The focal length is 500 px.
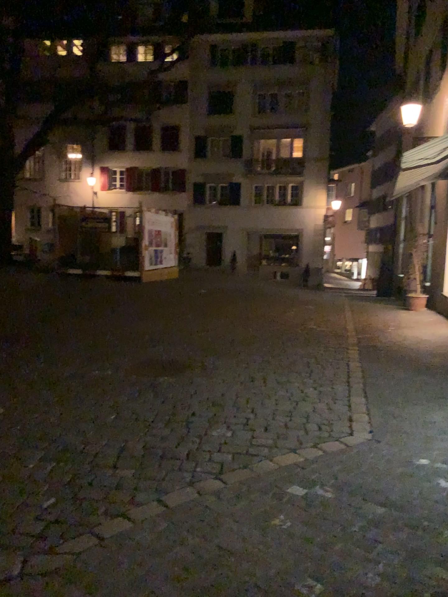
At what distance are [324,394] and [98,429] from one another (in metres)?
2.05

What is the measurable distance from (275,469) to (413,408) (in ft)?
5.40

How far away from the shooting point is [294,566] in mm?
2203

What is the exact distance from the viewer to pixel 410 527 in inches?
97.7

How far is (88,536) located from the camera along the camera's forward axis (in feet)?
7.93

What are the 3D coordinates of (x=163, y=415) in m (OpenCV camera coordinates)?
(-0.48, 1.00, 4.02)

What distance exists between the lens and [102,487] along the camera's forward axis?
9.45 ft

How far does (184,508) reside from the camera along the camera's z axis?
8.73 feet

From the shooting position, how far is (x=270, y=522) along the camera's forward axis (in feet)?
8.31

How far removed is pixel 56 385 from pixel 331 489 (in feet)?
9.36

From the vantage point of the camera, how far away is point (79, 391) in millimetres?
4492

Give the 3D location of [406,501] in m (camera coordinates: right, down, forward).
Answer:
(1.00, 1.15, 2.72)

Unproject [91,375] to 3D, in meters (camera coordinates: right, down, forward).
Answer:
(-1.33, 0.84, 4.98)

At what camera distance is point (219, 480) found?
2.96 meters

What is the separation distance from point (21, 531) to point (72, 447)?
95 cm

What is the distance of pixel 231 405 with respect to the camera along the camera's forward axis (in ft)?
14.0
